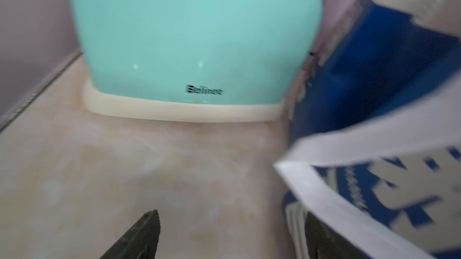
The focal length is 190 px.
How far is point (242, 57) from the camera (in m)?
0.198
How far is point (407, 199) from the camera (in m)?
0.108
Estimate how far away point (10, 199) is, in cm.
16.5
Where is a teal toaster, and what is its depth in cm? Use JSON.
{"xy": [198, 26], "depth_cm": 16.8}
